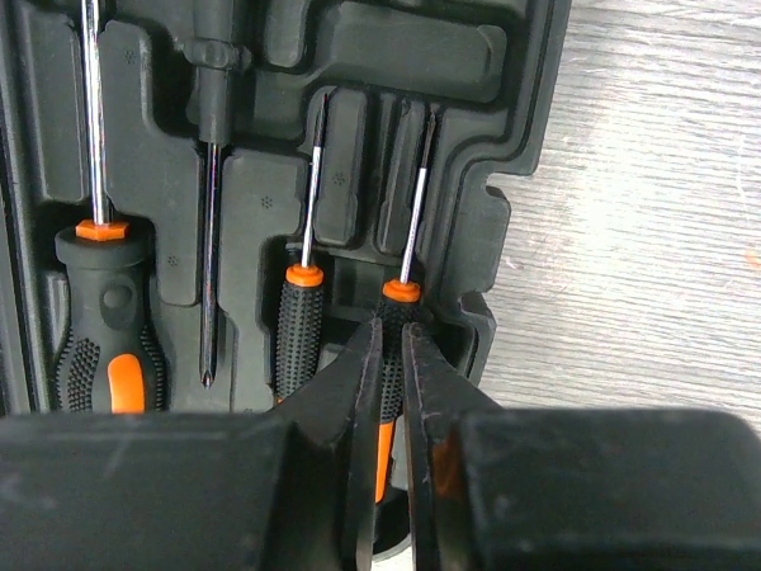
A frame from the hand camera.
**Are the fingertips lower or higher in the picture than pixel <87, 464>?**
In the picture, the fingertips appear higher than pixel <87, 464>.

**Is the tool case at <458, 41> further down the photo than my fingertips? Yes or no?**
No.

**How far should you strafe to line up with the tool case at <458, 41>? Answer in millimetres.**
19 mm to the right.

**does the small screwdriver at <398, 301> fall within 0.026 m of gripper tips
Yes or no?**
Yes

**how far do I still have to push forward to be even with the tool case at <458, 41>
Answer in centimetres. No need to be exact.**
Around 5 cm forward.

